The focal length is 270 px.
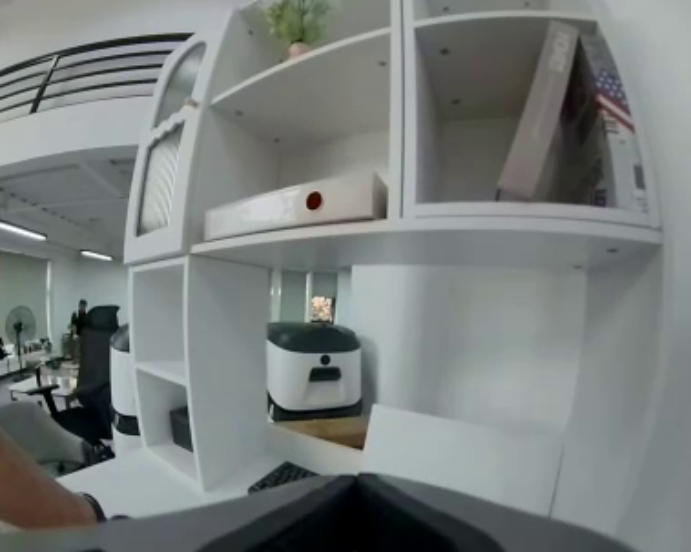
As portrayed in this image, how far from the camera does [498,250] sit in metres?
0.351

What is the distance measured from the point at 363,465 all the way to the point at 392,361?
2.572 feet

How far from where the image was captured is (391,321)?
132.2 centimetres

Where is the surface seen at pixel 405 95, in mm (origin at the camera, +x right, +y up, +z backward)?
(74, 238, -337)

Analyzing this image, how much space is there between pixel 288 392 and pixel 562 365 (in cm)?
112.7

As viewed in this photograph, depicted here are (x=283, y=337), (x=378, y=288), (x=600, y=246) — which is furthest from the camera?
(x=378, y=288)

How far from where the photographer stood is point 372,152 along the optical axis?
1.995ft

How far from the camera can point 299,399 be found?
1.231 metres

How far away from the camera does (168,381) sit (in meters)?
0.661

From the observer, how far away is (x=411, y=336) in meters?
1.131

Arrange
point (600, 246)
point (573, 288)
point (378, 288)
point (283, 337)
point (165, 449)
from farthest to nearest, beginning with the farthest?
point (378, 288)
point (283, 337)
point (165, 449)
point (573, 288)
point (600, 246)

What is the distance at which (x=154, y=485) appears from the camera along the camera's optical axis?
0.440m

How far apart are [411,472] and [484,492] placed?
15.2cm

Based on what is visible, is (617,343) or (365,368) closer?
(617,343)

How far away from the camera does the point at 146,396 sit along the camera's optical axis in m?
0.602

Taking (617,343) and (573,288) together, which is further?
(573,288)

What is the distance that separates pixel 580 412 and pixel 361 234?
0.457 metres

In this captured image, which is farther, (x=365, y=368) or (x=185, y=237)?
(x=365, y=368)

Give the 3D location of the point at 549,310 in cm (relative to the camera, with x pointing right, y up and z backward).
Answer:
(46.2, -6.1, -53.1)

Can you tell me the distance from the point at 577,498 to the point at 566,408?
221mm

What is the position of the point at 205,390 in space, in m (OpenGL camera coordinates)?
(-0.293, -0.225, -0.500)

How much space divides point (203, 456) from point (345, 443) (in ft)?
2.059

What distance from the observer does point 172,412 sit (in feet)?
2.084
